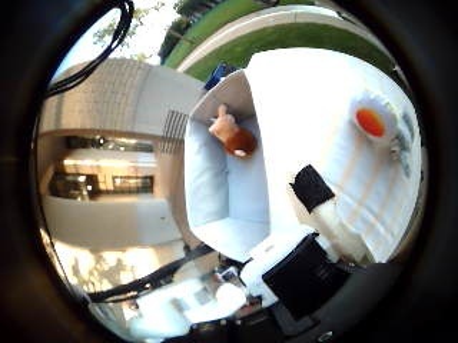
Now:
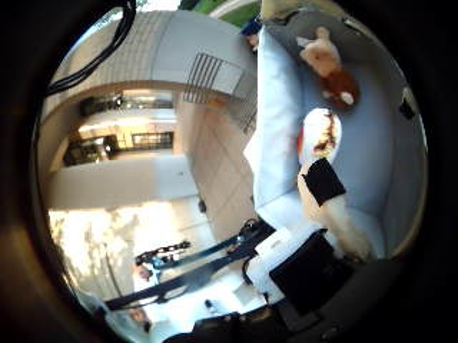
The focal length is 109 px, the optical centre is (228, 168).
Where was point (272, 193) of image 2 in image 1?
[202, 219]
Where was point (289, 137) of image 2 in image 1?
[209, 186]
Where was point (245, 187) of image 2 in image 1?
hidden
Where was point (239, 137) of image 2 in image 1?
hidden
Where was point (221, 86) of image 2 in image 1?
hidden
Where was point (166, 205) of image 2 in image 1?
[150, 250]
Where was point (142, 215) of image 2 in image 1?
[126, 260]
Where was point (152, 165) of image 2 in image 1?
[133, 209]
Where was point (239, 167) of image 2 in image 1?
hidden
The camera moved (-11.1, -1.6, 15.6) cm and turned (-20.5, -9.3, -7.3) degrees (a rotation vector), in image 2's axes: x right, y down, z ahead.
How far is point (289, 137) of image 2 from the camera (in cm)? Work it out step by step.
Same point in image 1: (209, 186)
Lens distortion: too large to triangulate
Depth by eye ≈ 18.0 cm
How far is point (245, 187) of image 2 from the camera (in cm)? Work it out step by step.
Same point in image 1: hidden, so can't triangulate
Depth by eye ≈ 156.7 cm
